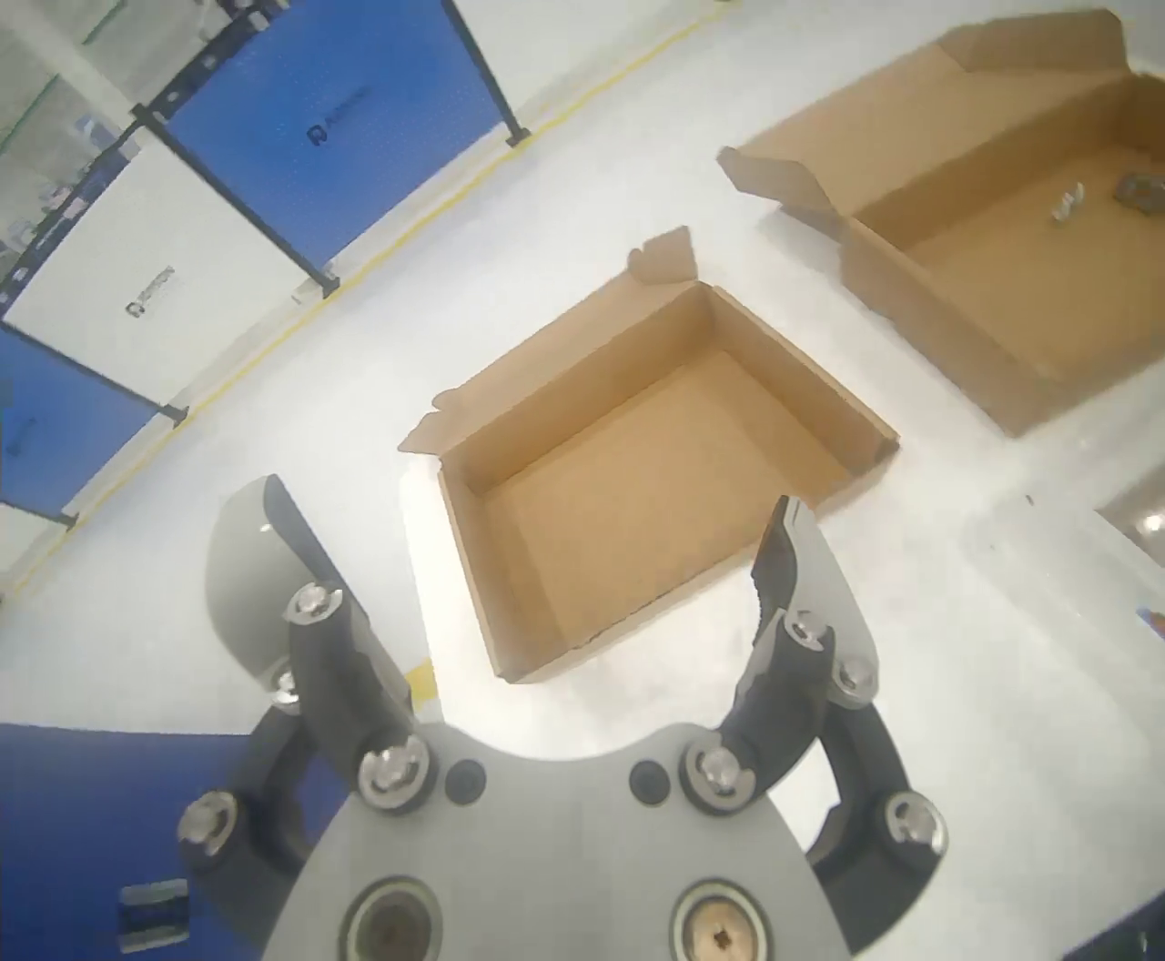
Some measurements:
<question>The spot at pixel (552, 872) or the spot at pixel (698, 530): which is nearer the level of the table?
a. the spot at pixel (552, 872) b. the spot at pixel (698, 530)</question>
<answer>b. the spot at pixel (698, 530)</answer>
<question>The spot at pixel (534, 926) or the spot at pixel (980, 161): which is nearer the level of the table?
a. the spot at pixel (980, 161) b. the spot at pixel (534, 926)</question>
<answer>a. the spot at pixel (980, 161)</answer>
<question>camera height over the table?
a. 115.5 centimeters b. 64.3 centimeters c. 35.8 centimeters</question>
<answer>c. 35.8 centimeters</answer>
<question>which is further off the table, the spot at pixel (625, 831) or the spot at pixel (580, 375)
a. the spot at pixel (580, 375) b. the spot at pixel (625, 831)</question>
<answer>b. the spot at pixel (625, 831)</answer>
